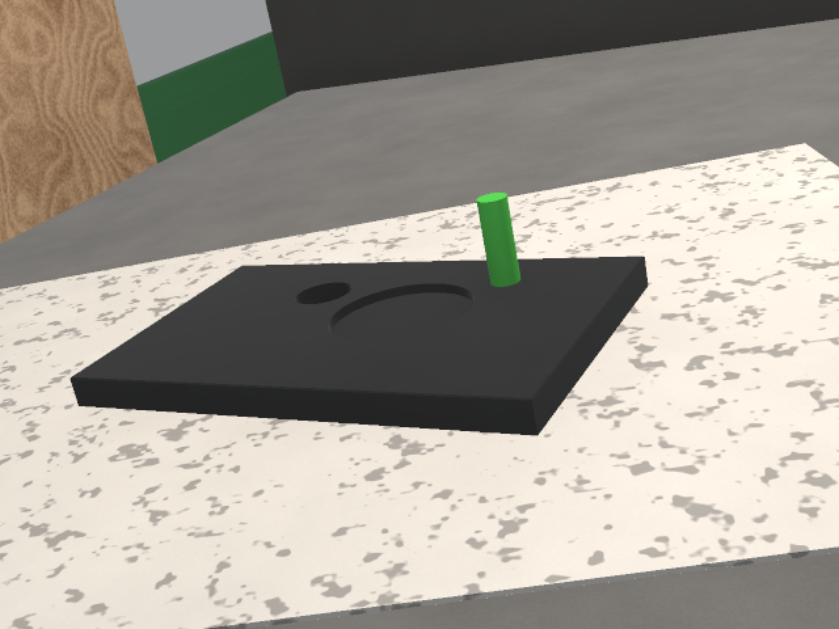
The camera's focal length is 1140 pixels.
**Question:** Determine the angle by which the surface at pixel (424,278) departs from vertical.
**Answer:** About 89°

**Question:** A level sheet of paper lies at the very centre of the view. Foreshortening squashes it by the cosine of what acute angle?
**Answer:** About 70°

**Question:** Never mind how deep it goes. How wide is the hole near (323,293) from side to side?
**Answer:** About 2 cm

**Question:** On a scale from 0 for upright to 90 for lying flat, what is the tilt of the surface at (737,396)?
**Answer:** About 90°

